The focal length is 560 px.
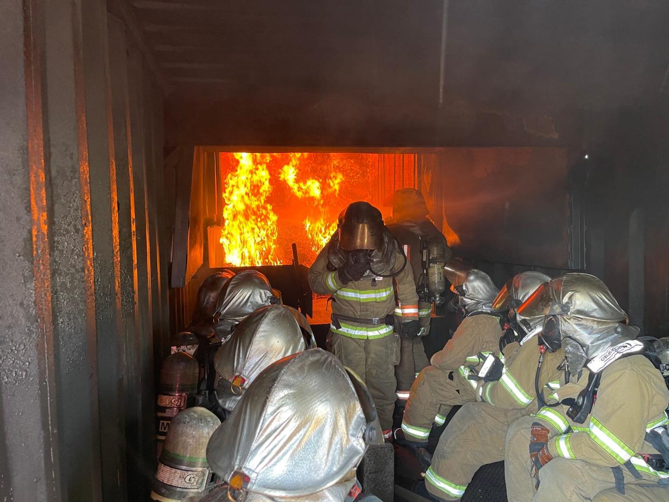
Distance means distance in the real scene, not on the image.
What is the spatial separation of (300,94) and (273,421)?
3982 mm

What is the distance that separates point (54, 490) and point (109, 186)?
1509mm

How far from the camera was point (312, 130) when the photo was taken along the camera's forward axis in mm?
5199

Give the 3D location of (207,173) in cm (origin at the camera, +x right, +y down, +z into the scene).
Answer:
(-184, -112, 807)

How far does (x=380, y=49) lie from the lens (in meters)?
4.53

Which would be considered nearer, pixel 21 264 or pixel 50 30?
pixel 21 264

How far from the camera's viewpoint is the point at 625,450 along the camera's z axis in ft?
8.80

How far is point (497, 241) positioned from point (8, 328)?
6.24 m

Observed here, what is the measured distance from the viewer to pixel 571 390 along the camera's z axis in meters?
3.35

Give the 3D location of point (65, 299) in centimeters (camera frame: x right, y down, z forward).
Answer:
(-102, 18, 212)

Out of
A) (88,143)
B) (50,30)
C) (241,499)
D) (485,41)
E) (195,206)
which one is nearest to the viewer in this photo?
(241,499)

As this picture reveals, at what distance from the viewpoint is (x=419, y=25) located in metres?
4.06

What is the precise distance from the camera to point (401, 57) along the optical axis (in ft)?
15.3

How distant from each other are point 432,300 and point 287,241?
653 cm

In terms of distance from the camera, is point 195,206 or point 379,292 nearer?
point 379,292

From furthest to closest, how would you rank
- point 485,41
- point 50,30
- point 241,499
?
point 485,41
point 50,30
point 241,499

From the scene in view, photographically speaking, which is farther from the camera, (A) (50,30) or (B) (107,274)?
(B) (107,274)

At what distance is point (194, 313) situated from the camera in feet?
16.5

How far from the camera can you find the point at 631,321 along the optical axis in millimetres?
5188

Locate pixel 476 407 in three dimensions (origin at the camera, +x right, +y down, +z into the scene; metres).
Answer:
(1.04, 1.14, 4.09)

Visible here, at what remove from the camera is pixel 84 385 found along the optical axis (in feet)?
7.69

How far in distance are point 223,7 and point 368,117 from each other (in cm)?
194

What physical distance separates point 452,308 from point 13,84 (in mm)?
4090
